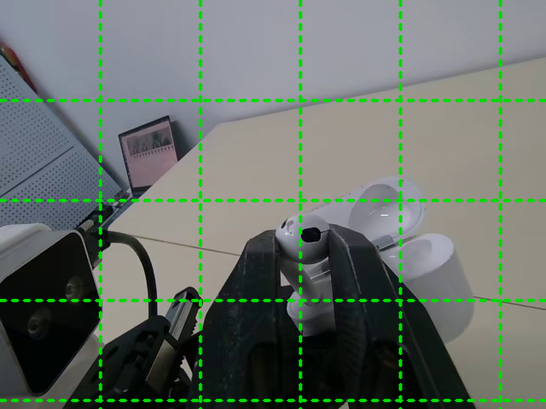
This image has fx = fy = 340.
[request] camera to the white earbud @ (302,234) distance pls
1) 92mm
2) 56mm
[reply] 1)
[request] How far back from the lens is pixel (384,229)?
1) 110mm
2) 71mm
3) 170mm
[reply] 1)
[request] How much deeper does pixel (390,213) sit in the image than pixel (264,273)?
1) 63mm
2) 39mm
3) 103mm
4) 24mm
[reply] 2)
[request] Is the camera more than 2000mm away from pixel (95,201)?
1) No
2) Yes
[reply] 1)
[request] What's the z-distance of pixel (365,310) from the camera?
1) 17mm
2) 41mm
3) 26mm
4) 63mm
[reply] 4)
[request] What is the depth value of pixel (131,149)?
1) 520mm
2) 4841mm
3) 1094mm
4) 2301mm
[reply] 3)
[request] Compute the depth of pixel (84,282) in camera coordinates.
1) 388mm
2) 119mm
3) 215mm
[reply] 2)
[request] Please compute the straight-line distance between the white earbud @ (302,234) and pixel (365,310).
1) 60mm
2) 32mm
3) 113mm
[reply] 2)
